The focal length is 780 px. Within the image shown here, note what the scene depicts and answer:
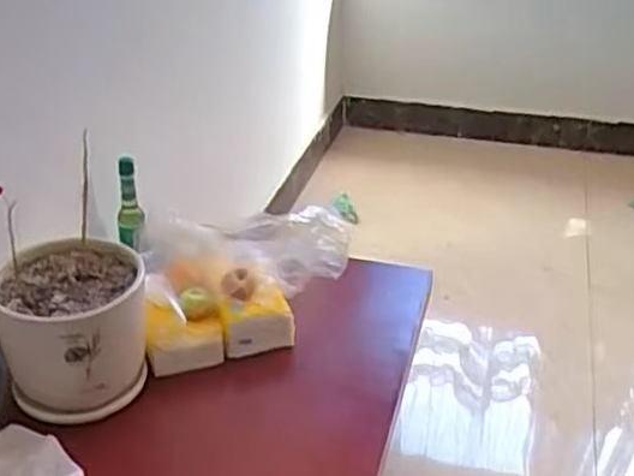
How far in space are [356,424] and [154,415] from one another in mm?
246

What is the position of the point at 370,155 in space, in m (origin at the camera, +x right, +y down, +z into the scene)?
(0.141, -0.217, 2.051)

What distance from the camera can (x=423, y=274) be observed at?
42.39 inches

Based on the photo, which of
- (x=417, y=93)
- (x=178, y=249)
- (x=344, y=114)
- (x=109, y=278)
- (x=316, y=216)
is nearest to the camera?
(x=109, y=278)

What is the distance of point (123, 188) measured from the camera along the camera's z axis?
1092 millimetres

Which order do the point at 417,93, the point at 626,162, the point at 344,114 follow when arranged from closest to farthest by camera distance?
the point at 626,162, the point at 417,93, the point at 344,114

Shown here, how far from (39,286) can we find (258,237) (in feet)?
0.945

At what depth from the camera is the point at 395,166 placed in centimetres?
201.6

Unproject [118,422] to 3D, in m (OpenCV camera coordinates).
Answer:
(-0.240, 0.222, 0.931)

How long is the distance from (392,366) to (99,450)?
371 mm

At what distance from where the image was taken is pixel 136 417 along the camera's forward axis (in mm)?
934

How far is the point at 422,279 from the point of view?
107.9cm

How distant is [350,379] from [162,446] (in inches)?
9.59

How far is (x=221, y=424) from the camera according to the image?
964mm

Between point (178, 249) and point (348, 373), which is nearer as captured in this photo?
point (348, 373)

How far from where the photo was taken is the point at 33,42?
106.2 cm

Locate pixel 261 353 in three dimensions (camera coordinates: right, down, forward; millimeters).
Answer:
(-70, 146, 975)

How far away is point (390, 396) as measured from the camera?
89.3cm

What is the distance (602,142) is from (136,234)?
113.1 cm

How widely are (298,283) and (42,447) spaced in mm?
380

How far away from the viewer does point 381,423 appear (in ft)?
2.936

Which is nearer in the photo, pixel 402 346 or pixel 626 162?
pixel 402 346
